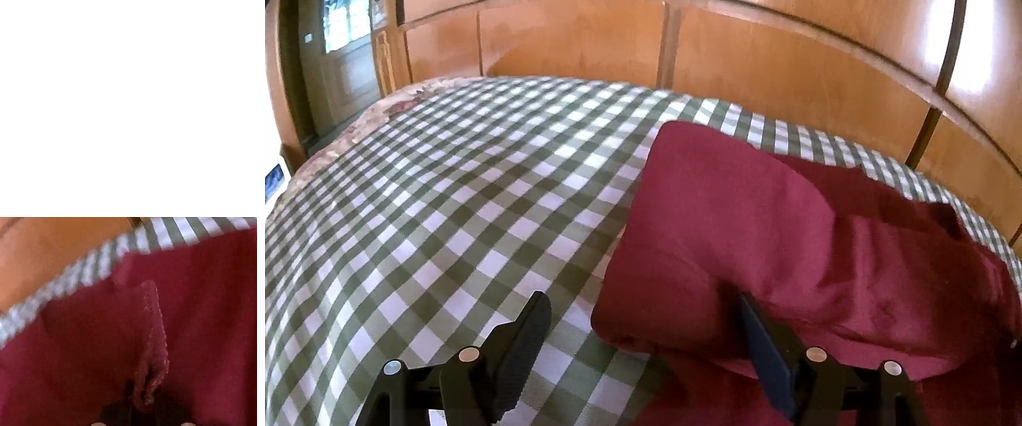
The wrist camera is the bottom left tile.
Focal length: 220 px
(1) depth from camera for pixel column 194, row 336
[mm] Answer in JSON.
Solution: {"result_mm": 120}
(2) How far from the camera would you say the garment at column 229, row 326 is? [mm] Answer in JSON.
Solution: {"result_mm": 111}
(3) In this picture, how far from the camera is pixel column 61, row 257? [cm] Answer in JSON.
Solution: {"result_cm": 35.4}
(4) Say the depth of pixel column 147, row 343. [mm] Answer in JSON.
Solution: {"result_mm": 131}
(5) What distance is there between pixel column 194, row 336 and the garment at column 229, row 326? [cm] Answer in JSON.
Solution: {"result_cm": 2.1}
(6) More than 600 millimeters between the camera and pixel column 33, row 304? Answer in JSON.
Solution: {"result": false}
